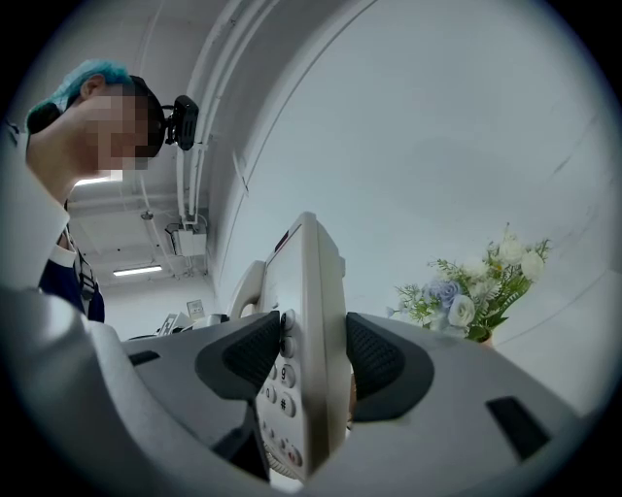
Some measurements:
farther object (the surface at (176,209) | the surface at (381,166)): surface at (176,209)
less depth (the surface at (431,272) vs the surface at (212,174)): surface at (431,272)
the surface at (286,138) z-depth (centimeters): 72.6
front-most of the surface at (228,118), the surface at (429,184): surface at (429,184)
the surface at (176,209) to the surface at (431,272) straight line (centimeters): 322.1
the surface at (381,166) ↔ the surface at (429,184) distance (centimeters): 15.1
